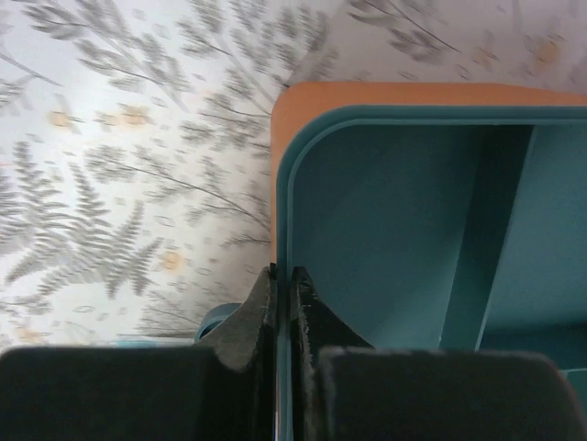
**The surface at column 284, row 178 from the surface at column 448, row 207, distance? Roughly is fine.**
About 0.11 m.

**Give me the depth of the surface at column 448, row 207. Roughly is fine.**
About 0.19 m.

**Estimate depth: the surface at column 284, row 178. Roughly is fine.**
About 0.12 m.

**What's the 3D distance the surface at column 42, row 309 to the surface at column 171, row 267? Roughly is fine.**
About 0.10 m.

**If I'm looking through this camera, how far away is the surface at column 171, row 267? Roughly is fine.**
About 0.27 m.

**What depth does the camera see the surface at column 395, row 107 at? Roughly is fine.**
About 0.11 m.

**How much distance separates the camera from the surface at column 124, row 102? Roughly is fine.**
About 0.22 m.

